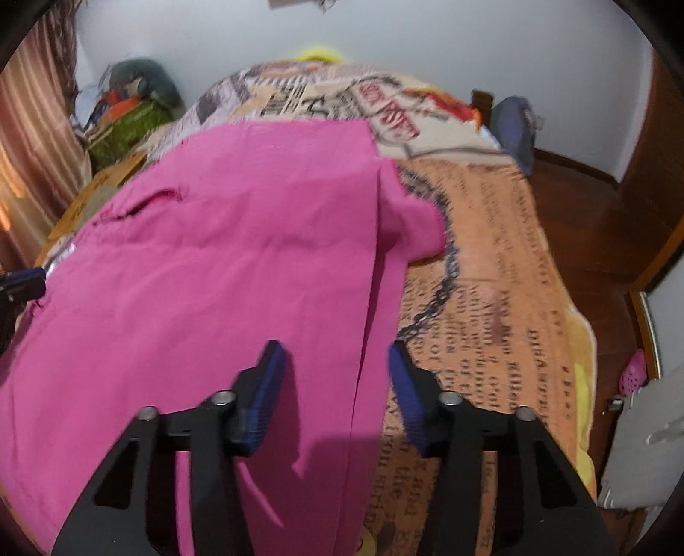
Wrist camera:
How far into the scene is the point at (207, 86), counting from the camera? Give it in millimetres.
1135mm

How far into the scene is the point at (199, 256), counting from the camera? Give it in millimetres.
166mm

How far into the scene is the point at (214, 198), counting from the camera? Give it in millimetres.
178mm

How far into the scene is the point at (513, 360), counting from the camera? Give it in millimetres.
128mm

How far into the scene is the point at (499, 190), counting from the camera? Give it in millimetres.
226mm

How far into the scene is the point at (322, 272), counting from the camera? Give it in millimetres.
152mm

